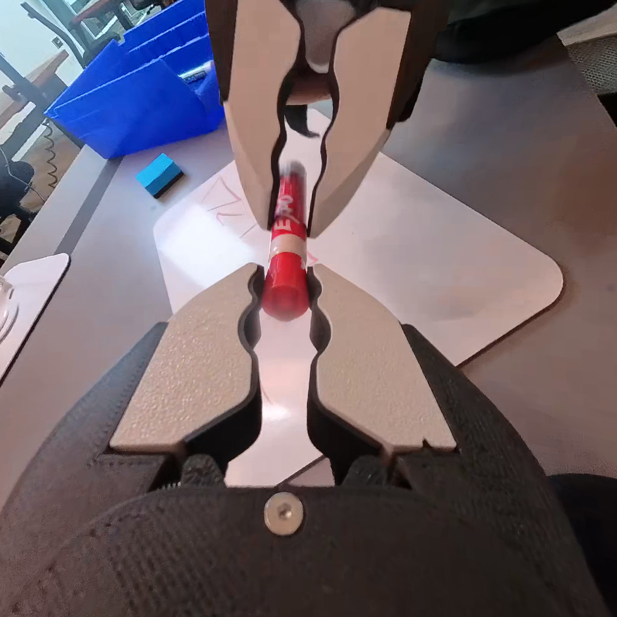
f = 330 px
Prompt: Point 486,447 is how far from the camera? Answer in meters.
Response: 0.068 m

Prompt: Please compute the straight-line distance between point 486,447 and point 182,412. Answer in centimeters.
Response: 6.1 cm

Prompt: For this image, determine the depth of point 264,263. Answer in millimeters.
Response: 270 mm

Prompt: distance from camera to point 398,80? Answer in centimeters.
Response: 12.7 cm

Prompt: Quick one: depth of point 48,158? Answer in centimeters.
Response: 323.4 cm

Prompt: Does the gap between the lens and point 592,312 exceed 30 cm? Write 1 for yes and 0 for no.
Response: 0

